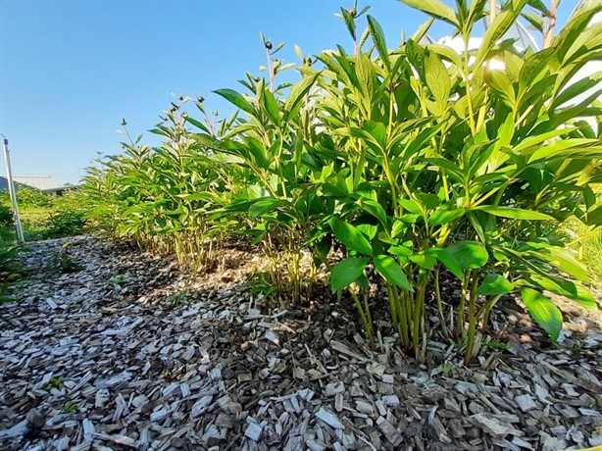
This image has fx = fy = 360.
In camera coordinates, the leafy shrub at pixel <64, 225> has a depth of 9.1 ft.
The straight-line distance between the green leaf at pixel <514, 213> and the leafy shrub at pixel <64, 225> is 10.3 ft.
The distance from the camera to the green leaf at pixel <514, 213> is 1.4 ft.
